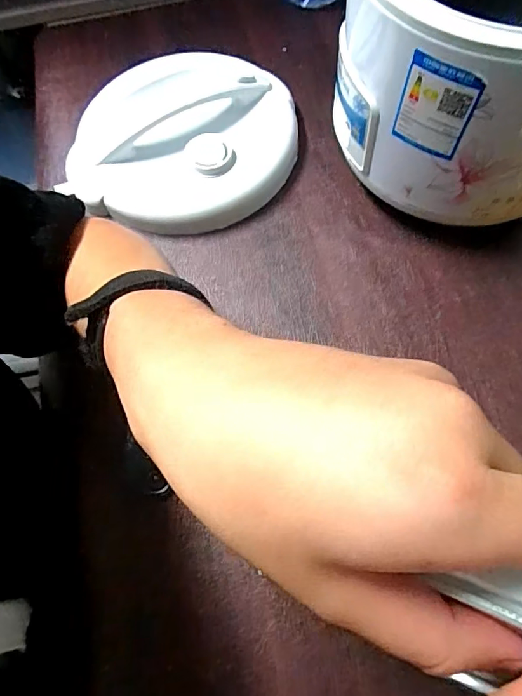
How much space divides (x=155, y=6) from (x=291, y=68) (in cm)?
17.7

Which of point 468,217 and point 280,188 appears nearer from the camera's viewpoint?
point 468,217

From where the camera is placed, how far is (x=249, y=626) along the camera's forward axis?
12.33 inches

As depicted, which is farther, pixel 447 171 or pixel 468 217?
pixel 468 217

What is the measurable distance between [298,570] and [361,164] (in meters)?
0.33

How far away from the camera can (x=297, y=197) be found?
429 millimetres

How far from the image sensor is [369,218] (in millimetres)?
413

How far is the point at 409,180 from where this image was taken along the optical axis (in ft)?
1.15

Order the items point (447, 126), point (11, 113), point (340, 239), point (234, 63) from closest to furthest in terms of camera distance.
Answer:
point (447, 126)
point (340, 239)
point (234, 63)
point (11, 113)

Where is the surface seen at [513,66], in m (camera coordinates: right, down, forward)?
(0.134, -0.150, 0.242)

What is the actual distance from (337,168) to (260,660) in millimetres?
378

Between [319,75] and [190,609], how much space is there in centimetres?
55.6

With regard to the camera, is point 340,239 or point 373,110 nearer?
point 373,110

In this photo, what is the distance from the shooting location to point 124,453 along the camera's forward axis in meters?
0.35

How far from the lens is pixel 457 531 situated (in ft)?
0.35

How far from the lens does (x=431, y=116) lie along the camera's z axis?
29.2 cm

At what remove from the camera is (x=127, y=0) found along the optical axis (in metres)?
0.54

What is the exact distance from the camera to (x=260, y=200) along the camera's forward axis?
413 mm

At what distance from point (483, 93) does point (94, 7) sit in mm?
495

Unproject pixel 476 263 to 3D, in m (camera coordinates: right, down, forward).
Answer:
(0.178, -0.072, 0.389)

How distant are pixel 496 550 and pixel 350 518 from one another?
0.03 metres

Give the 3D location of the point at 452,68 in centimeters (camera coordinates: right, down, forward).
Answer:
(10.7, -15.7, 25.6)

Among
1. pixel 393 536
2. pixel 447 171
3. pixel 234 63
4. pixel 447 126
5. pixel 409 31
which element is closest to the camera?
pixel 393 536
